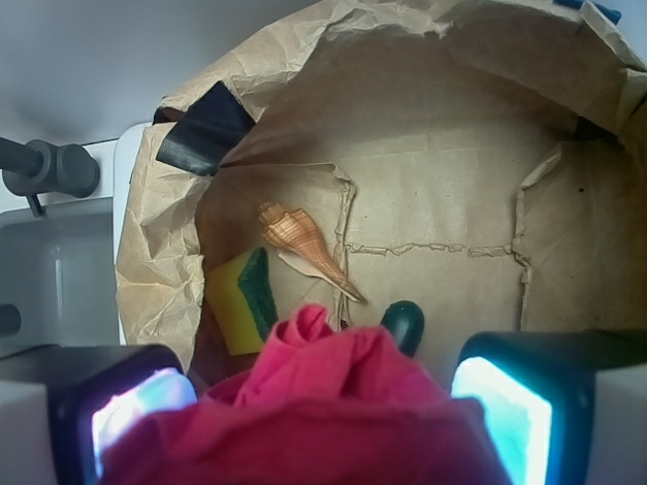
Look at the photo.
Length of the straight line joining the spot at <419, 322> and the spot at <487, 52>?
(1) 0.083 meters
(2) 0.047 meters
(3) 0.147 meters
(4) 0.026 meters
3
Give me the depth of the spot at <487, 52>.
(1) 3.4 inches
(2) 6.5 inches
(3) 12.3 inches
2
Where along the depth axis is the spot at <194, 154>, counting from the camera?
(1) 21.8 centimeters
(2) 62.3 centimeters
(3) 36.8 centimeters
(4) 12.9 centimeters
4
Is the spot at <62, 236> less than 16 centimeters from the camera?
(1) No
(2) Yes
1
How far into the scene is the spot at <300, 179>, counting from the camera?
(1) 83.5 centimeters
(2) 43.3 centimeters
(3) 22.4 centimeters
3
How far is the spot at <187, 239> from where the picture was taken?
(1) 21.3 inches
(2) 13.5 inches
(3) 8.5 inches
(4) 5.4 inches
4
